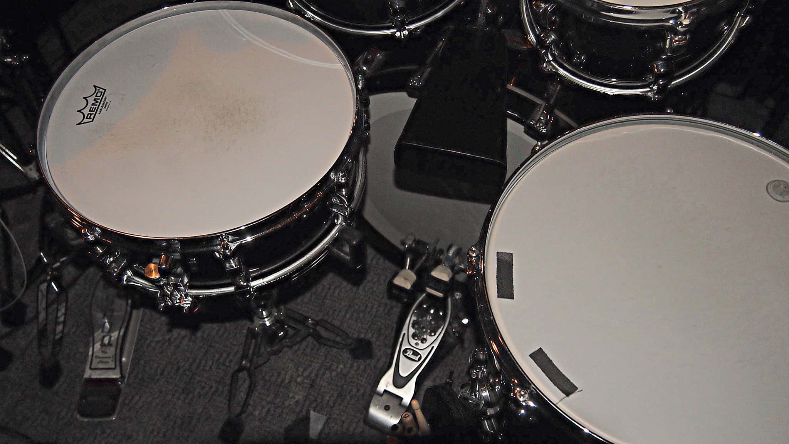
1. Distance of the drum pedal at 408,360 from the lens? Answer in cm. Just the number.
131.8
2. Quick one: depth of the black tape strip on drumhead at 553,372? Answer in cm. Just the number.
90.9
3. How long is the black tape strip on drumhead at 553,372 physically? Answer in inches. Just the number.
2.6
